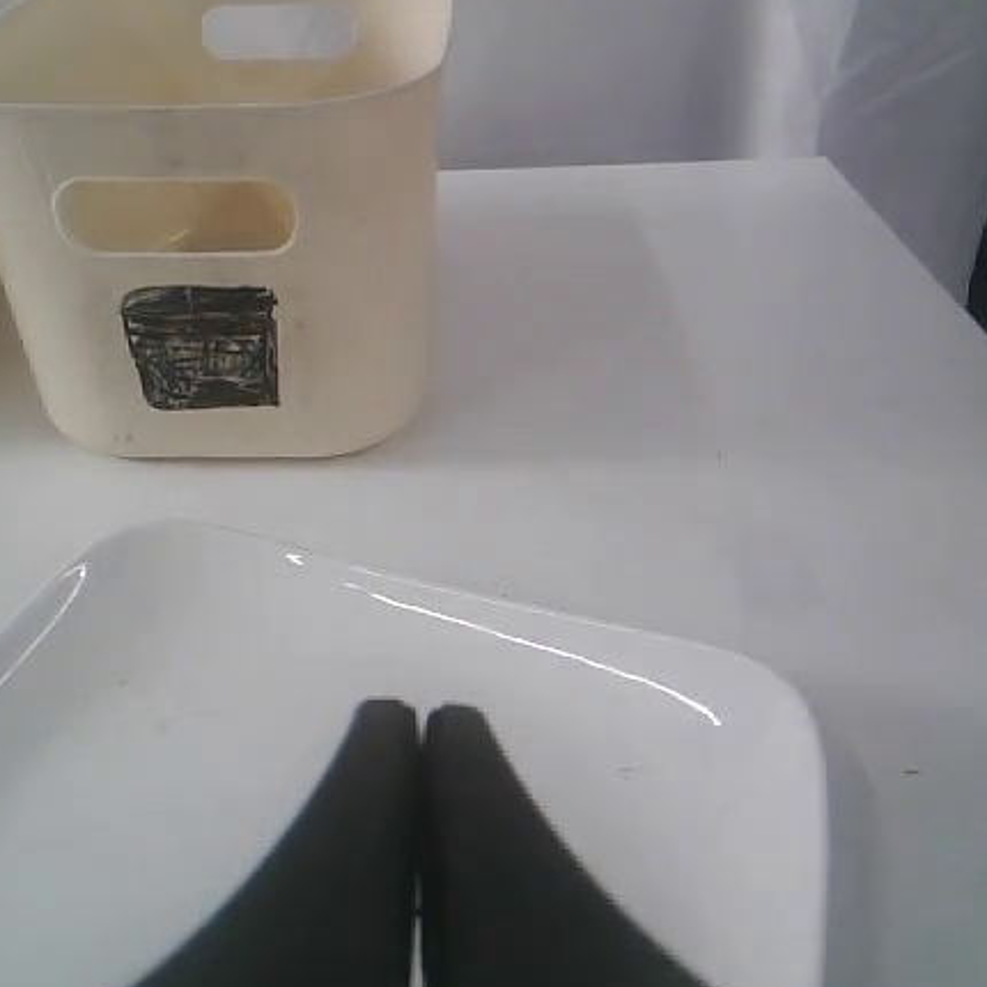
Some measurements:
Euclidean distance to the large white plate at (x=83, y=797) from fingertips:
9.2 in
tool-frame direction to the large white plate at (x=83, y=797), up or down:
down
